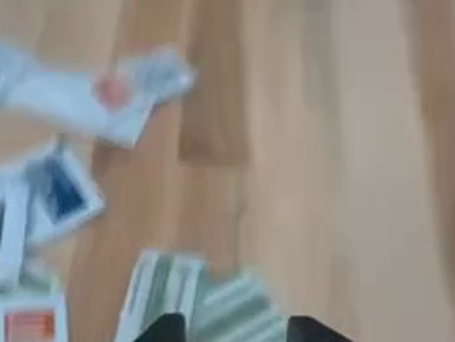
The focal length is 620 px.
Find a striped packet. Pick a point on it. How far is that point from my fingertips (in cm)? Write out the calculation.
Where the fingertips would meet: pixel (238, 338), depth ≈ 10.9 cm
Striped packet: pixel (167, 272), depth ≈ 28.4 cm
Forward = object depth − fingertip depth = 28.4 − 10.9 = 17.5 cm
Right of the fingertips ≈ -1.6 cm
Down from the fingertips ≈ -0.1 cm
Distance = √(forward² + right² + down²) = √(17.5² + (-1.6)² + (-0.1)²) = 17.6 cm
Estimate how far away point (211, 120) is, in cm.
33.2
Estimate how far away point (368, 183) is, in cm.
31.5
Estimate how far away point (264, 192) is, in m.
0.310
